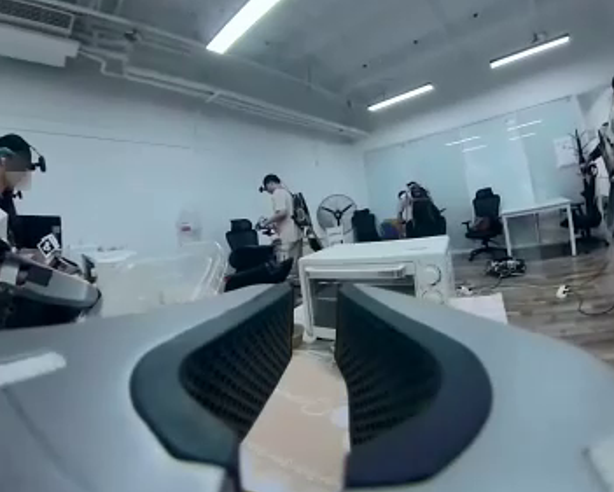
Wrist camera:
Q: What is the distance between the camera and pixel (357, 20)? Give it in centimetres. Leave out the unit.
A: 268
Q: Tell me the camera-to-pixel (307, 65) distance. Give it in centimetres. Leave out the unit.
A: 379
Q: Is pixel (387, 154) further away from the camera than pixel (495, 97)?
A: Yep.
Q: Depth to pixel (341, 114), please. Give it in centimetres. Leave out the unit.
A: 511
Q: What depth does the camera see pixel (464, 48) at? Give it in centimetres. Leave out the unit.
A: 327
